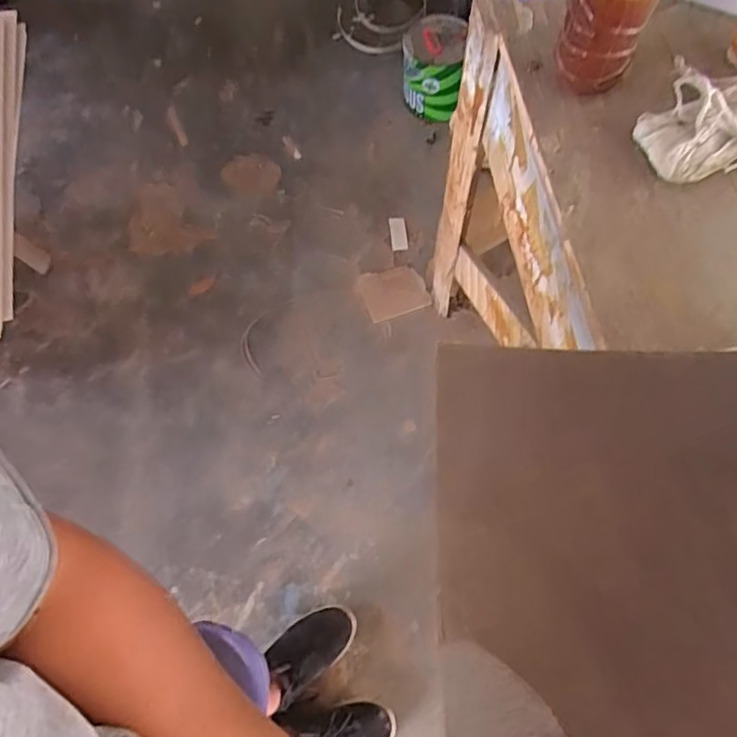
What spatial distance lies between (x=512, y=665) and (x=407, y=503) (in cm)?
89.5

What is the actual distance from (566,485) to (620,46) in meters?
0.478

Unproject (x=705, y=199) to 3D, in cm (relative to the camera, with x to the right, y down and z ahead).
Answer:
(36.8, -18.5, 63.4)

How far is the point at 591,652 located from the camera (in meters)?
0.433

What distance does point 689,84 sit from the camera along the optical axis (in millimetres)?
625

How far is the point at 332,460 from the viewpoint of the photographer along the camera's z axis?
1.382 meters

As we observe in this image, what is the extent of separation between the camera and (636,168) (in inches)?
25.84

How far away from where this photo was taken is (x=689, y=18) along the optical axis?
28.67 inches

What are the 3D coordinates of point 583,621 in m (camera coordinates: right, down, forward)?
(0.157, 0.183, 0.440)

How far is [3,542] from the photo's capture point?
300mm

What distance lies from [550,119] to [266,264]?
100.9 cm

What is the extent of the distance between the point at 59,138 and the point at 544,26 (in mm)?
1283

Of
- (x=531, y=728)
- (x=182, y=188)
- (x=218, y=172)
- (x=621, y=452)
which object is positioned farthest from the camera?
(x=218, y=172)

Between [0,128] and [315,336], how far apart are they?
0.776 meters

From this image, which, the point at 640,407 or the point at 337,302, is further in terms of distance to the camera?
the point at 337,302

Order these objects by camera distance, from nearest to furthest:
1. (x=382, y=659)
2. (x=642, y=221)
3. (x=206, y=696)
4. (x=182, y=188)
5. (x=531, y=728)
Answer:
(x=206, y=696) → (x=531, y=728) → (x=642, y=221) → (x=382, y=659) → (x=182, y=188)

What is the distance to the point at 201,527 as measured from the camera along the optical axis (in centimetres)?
130.4

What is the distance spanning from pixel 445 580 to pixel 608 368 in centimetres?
20.9

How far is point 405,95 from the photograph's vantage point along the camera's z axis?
175.3 centimetres

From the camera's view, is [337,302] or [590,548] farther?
[337,302]

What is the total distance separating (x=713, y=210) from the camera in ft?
2.058

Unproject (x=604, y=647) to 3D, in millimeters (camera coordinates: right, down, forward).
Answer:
(170, 199, 434)

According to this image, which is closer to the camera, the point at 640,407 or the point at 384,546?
the point at 640,407
